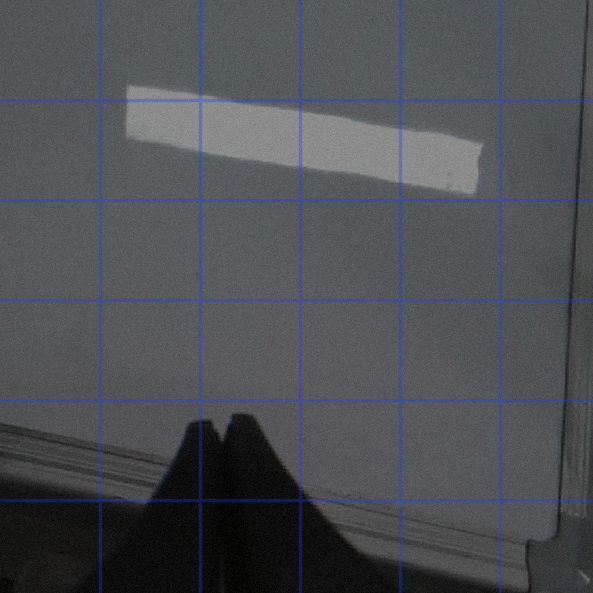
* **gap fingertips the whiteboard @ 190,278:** 0.14 m
